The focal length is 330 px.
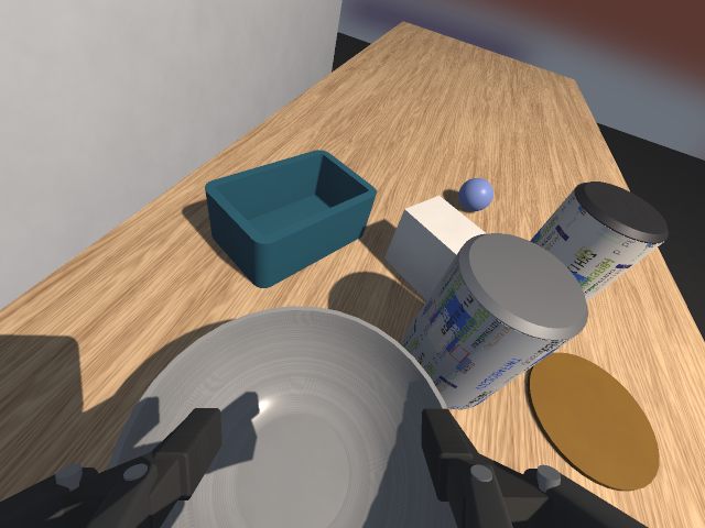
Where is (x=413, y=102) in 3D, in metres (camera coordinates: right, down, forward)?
(0.113, -0.298, 0.608)

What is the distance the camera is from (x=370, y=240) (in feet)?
1.105

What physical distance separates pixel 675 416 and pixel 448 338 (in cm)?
24.1

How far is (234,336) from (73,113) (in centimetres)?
43.9

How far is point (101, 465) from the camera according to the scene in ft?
0.576

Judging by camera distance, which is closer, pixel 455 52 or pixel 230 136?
pixel 230 136

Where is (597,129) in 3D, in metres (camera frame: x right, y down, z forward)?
(0.545, -0.300, 0.732)

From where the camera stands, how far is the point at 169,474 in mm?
78

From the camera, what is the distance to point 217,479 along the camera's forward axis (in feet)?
0.582

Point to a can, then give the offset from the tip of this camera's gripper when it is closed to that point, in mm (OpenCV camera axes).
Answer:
(495, 317), offset (80, -25, 57)

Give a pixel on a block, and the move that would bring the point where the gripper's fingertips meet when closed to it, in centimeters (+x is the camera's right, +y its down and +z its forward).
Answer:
(429,242), offset (7.3, -6.9, 16.7)

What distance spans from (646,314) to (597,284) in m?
0.168

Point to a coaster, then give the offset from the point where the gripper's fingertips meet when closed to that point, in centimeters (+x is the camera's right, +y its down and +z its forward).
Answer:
(593, 422), offset (19.1, 6.8, 14.4)

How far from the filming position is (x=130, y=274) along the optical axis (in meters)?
0.254

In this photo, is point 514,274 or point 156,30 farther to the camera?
point 156,30

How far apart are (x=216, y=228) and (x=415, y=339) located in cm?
18.4

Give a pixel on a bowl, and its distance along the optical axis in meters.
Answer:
[299, 425], 0.205 meters

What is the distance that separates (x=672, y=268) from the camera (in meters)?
2.124

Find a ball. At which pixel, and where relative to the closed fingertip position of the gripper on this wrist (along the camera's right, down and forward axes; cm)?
(476,194), offset (15.3, -13.3, 27.7)

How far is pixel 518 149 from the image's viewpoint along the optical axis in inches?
22.38

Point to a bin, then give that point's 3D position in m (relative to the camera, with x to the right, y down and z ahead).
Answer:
(283, 206), at (-0.071, -0.059, 0.338)

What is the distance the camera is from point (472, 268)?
6.87 inches

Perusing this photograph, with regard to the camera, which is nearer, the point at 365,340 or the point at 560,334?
the point at 560,334
